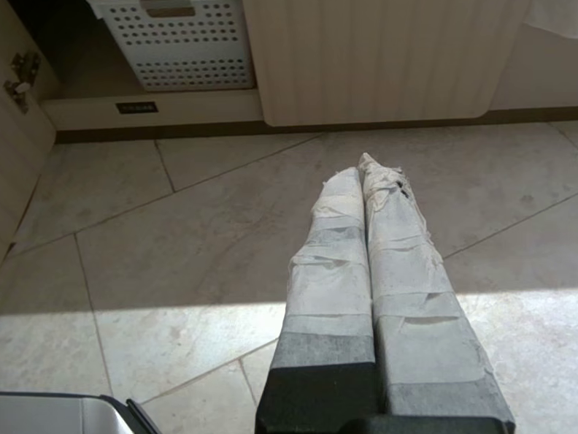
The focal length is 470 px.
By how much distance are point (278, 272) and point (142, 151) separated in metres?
0.38

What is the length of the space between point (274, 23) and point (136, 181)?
1.341 feet

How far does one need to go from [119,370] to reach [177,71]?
20.38 inches

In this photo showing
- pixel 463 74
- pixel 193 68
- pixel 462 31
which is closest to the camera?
pixel 462 31

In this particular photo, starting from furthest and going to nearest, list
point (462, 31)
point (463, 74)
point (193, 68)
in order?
point (193, 68), point (463, 74), point (462, 31)

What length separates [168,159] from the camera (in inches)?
36.74

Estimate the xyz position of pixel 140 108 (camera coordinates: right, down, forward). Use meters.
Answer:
(-0.268, -0.198, 0.878)

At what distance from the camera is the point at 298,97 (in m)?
0.82

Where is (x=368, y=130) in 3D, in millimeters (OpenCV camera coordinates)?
(159, -172, 925)

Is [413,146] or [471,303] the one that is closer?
[471,303]

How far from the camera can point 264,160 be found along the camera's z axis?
35.93 inches

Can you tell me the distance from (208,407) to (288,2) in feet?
1.92

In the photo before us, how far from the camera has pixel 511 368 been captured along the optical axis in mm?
671

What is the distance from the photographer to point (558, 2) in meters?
0.65

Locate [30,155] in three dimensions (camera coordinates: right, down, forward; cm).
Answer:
(-44.6, -10.6, 85.0)

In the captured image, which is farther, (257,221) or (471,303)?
(257,221)

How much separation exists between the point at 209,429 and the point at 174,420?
0.174 ft

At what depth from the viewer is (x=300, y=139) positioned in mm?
930

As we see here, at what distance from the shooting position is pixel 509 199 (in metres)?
0.81

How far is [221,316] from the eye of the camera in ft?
2.49

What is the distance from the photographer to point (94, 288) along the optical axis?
80.8cm

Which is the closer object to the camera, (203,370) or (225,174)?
(203,370)

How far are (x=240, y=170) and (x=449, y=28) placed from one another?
44.3 cm
